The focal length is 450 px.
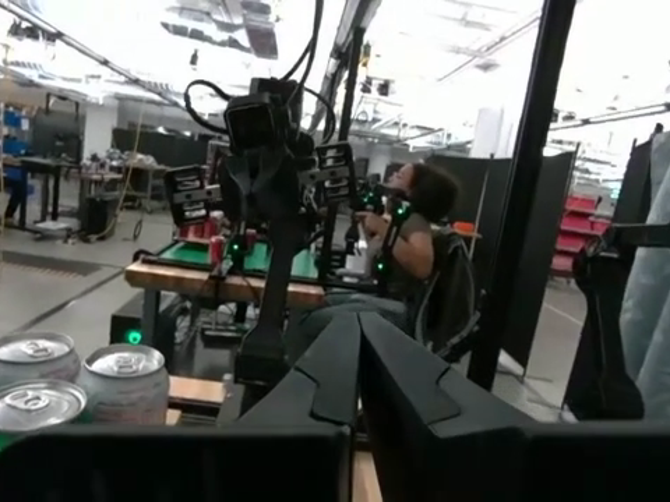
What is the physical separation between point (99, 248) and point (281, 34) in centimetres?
307.8

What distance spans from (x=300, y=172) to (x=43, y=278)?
13.794 ft

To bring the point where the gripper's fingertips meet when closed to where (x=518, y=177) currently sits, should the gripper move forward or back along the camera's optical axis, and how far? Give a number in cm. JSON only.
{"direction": "forward", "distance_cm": 59.7}

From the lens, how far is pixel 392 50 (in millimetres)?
4979

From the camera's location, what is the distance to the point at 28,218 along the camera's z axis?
16.818 feet

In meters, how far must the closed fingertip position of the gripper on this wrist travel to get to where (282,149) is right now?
0.368

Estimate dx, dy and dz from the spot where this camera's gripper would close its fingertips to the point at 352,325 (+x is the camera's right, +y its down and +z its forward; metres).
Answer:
(-0.002, -0.004, -0.014)

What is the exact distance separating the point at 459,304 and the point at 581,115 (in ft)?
13.210

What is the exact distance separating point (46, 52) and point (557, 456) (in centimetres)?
628.8

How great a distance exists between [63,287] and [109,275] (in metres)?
0.513

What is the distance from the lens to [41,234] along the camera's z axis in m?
5.052

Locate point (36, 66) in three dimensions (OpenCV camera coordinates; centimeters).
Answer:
(-336.9, -209.0, 495.1)

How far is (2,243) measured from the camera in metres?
4.613

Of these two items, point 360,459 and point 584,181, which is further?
point 584,181

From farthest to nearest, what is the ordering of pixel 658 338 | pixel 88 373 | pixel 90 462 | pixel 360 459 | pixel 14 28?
pixel 14 28, pixel 658 338, pixel 360 459, pixel 88 373, pixel 90 462

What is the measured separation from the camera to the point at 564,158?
3159 mm

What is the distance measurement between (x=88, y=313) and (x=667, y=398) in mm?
3530

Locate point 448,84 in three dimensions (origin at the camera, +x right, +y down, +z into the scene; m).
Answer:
(1.263, -1.859, 5.091)

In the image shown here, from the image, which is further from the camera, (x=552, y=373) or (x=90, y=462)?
(x=552, y=373)

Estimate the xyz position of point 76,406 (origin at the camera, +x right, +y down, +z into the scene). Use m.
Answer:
(-0.149, 0.090, 0.252)

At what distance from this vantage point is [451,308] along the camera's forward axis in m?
2.097

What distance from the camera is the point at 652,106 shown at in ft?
15.368

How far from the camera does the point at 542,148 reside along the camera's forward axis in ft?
2.287

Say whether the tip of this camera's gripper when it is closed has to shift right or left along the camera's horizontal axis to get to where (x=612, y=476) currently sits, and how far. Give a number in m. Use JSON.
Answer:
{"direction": "right", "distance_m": 0.016}

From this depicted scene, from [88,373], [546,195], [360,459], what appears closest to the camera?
[88,373]

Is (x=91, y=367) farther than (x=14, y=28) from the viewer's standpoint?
No

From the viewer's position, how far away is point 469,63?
16.415 ft
